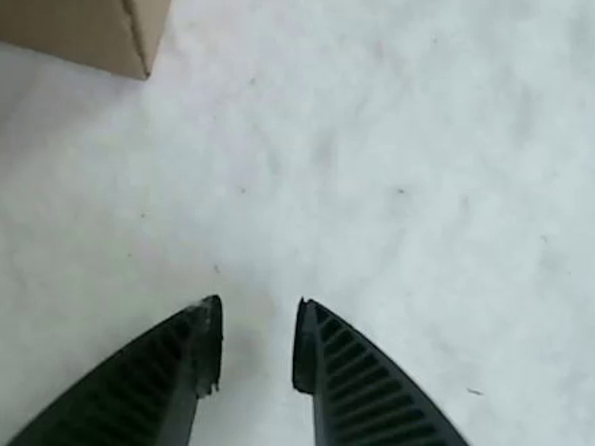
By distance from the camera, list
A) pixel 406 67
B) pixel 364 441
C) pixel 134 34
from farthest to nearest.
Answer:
pixel 406 67 → pixel 134 34 → pixel 364 441

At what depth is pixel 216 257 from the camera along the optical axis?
178 millimetres

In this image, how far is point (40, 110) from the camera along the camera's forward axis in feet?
0.564

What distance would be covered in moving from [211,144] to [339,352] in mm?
82

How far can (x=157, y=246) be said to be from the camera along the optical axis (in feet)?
0.571

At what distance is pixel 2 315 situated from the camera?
6.40 inches

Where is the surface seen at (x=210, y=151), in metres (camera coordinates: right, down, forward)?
(-0.026, -0.021, 0.179)

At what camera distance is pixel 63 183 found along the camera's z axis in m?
0.171

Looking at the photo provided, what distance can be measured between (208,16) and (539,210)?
12.2 cm

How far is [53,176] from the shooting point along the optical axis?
0.558ft

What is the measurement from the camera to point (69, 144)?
169 mm

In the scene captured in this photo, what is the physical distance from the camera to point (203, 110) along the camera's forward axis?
0.590 feet

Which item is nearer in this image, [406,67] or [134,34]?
[134,34]

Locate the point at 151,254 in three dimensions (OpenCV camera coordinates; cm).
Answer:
(-4.3, 0.9, 17.3)

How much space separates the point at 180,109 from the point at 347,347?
0.091 meters

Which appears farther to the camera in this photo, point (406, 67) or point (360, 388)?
point (406, 67)

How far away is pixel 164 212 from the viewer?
6.91 inches

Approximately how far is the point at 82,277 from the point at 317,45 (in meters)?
0.100

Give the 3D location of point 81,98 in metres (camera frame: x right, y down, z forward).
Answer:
(-0.062, -0.035, 0.172)

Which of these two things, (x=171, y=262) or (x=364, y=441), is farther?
(x=171, y=262)

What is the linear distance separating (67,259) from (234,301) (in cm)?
4.9

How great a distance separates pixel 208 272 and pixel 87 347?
1.58 inches

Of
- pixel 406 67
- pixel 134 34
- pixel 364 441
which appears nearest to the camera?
pixel 364 441
